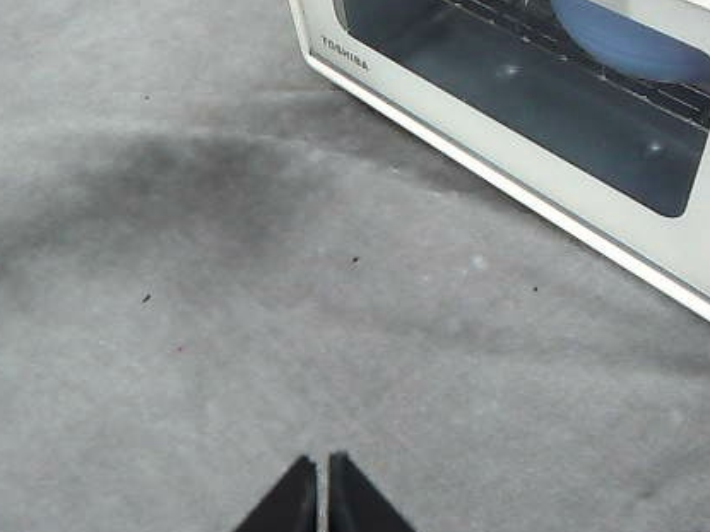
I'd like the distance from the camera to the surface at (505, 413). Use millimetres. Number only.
372
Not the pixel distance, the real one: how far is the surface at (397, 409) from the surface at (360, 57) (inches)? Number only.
8.4
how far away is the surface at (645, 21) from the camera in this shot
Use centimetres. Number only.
28.3
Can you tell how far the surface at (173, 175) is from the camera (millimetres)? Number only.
501
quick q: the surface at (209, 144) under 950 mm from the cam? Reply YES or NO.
YES
